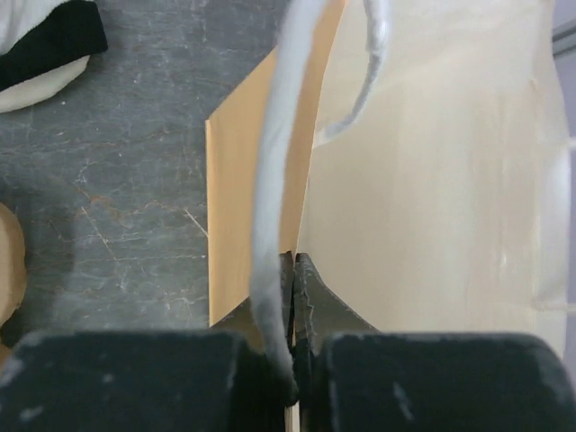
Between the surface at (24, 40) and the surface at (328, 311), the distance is 33.1 centimetres.
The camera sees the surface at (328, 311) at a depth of 8.8 centimetres.
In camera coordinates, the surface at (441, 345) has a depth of 3.3 centimetres.
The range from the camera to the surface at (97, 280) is 35.3 centimetres.
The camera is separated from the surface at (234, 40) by 40.1 centimetres.
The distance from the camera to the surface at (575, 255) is 45.1 centimetres.
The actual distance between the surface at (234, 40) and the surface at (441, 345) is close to 42.0 centimetres.
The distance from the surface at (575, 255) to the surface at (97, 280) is 52.3 centimetres.
